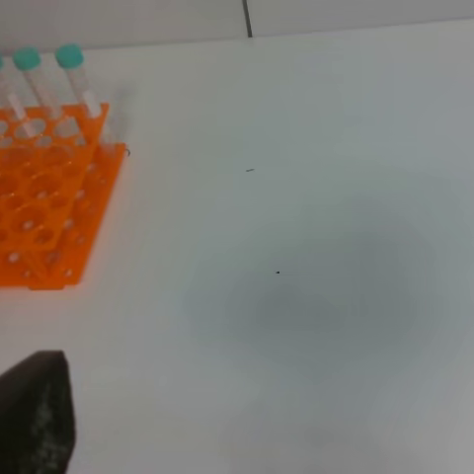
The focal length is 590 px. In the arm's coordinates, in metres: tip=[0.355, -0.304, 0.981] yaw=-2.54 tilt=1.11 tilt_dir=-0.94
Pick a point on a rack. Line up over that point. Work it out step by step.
Rack: at (24, 218)
Where the gripper would land: below the image
Offset right in the image ~ -0.216 m
Offset up in the image ~ 0.266 m
Image right, in the arm's axes = (cos(yaw), sin(yaw)) = (cos(-2.54), sin(-2.54)) = (-0.824, -0.566)
Image up, in the arm's axes = (-sin(yaw), cos(yaw)) = (0.566, -0.824)
Move = offset right * image right + offset up * image up = -0.216 * (-0.824, -0.566) + 0.266 * (0.566, -0.824) = (0.329, -0.097) m
New position = tip + move = (0.355, -0.304) + (0.329, -0.097) = (0.684, -0.401) m
Length of the move = sqrt(0.329**2 + (-0.097)**2) = 0.343 m
Already lined up (within 0.02 m)? 0.343 >= 0.02, so no
